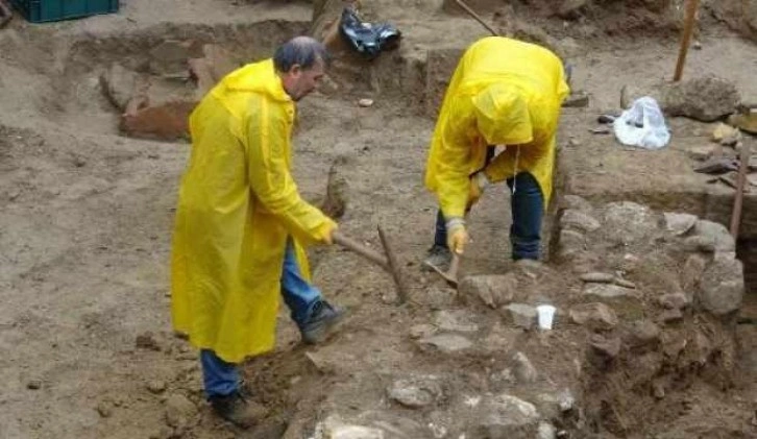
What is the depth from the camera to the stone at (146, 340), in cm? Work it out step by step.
Edges: (135, 344), (160, 345)
Actual span parallel to the image plane ≈ 12.3 cm
Apparent span = √((160 − 135)² + (345 − 344)²) = 25 px
Focal length ≈ 1360 px
Depth = focal length × actual span ÷ apparent span = 1360 × 12.3 ÷ 25 = 669.1 cm
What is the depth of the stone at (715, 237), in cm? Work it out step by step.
Edges: (699, 219), (732, 251)
Actual span parallel to the image plane ≈ 22.6 cm
Apparent span = √((732 − 699)² + (251 − 219)²) = 46 px
Depth = focal length × actual span ÷ apparent span = 1360 × 22.6 ÷ 46 = 668.2 cm
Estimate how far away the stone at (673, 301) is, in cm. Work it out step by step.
Edges: (657, 300), (688, 300)
Actual span parallel to the image plane ≈ 13.9 cm
Apparent span = 688 − 657 = 31 px
Depth = focal length × actual span ÷ apparent span = 1360 × 13.9 ÷ 31 = 609.8 cm
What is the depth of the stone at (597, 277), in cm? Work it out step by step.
Edges: (579, 276), (615, 278)
Actual span parallel to the image plane ≈ 16.3 cm
Apparent span = √((615 − 579)² + (278 − 276)²) = 36 px
Depth = focal length × actual span ÷ apparent span = 1360 × 16.3 ÷ 36 = 615.8 cm
